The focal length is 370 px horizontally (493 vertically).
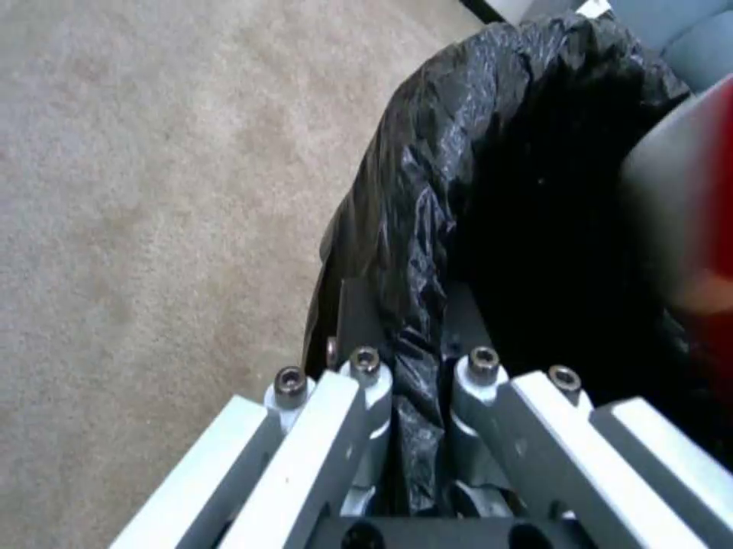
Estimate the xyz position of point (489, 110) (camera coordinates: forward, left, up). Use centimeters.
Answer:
(12.8, -4.2, 4.2)

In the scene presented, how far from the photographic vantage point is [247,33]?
2.103ft

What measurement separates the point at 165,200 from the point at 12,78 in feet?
0.579

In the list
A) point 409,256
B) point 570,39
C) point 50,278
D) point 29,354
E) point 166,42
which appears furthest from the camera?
point 166,42

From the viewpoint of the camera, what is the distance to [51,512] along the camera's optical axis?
281 mm

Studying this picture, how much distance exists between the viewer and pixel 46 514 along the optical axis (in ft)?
0.917

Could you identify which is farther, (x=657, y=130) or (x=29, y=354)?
(x=29, y=354)

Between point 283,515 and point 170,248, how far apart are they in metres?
0.416

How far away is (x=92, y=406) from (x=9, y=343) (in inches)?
2.94

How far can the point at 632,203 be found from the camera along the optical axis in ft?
0.610

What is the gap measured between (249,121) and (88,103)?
7.78 inches

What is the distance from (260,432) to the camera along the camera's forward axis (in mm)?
77

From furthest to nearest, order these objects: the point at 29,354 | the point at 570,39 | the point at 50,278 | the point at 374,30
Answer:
1. the point at 374,30
2. the point at 50,278
3. the point at 29,354
4. the point at 570,39

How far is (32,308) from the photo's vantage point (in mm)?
326

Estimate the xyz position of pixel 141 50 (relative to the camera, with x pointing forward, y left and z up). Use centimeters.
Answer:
(50.5, 31.0, 22.9)

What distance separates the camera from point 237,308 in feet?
1.403

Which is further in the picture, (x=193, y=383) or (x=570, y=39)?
(x=193, y=383)

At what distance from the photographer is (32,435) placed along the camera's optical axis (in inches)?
11.53

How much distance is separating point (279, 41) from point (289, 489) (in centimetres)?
72.8

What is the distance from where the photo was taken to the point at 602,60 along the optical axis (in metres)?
0.152

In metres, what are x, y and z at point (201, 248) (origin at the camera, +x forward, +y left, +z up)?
(0.435, 0.194, 0.022)

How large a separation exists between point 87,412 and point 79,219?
152 mm

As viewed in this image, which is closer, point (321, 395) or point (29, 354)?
point (321, 395)
